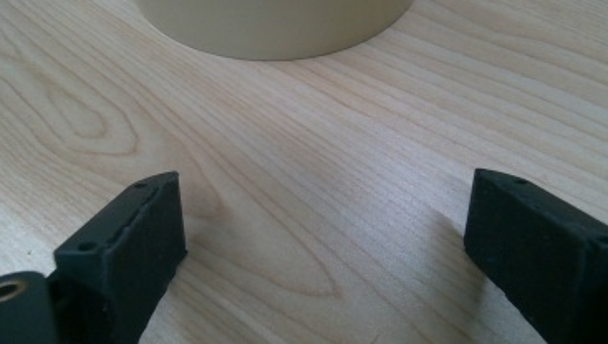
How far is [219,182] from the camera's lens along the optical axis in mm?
110

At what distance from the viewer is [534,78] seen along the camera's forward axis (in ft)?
0.436

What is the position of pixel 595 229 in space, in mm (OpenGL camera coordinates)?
(49, -10, -62)

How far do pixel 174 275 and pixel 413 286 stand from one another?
2.53 inches

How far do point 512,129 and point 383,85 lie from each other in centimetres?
4.6

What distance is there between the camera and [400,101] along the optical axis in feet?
0.415

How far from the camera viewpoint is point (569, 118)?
125mm

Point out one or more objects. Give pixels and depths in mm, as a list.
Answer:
- container (275, 7): 113 mm

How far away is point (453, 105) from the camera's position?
0.126 meters

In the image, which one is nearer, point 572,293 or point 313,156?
point 572,293

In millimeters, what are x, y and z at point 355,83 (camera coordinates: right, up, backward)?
(18, 32, -130)

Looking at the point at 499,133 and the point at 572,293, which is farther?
the point at 499,133

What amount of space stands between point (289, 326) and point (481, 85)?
0.346 ft

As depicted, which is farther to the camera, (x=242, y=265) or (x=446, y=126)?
(x=446, y=126)

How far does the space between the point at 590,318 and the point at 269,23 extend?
0.111 m

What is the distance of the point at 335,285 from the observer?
3.82 inches

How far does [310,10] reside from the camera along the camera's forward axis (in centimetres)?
11.7

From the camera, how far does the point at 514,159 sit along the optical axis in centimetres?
11.7
